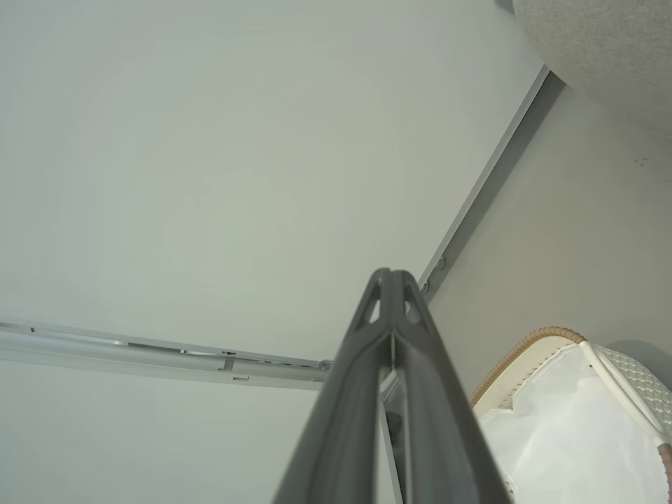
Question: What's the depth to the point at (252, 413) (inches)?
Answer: 31.9 in.

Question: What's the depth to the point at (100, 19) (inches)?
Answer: 21.3 in.

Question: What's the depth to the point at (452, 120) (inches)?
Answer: 25.6 in.

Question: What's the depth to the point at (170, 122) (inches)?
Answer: 25.0 in.

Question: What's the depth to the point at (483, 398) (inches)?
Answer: 19.0 in.

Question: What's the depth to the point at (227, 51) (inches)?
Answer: 22.8 in.

